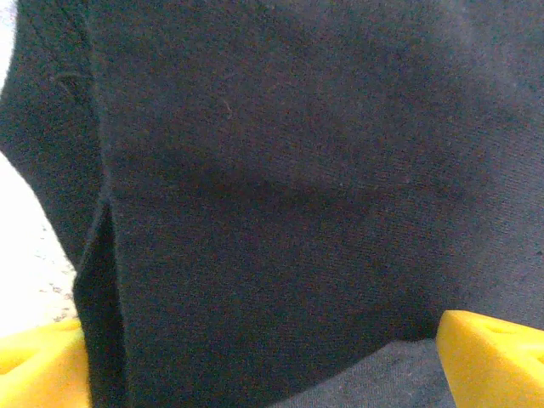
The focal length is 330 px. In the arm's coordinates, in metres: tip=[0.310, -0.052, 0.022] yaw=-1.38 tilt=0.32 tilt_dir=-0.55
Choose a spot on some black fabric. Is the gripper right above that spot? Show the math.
Black fabric: pixel (320, 183)
Spot straight below the gripper: (280, 330)
Offset right in the image ≈ 0.010 m
Offset up in the image ≈ 0.041 m
Image right, in the arm's axes = (cos(yaw), sin(yaw)) = (cos(-1.38), sin(-1.38)) = (0.190, -0.982)
Image up, in the arm's axes = (-sin(yaw), cos(yaw)) = (0.982, 0.190)
Move = offset right · image right + offset up · image up = 0.010 · (0.190, -0.982) + 0.041 · (0.982, 0.190) = (0.042, -0.002) m
New position = tip + move = (0.310, -0.052) + (0.042, -0.002) = (0.352, -0.054) m
Length of the move = √(0.042² + (-0.002)²) = 0.042 m
Lined up (within 0.02 m)? 0.042 ≥ 0.02, so no
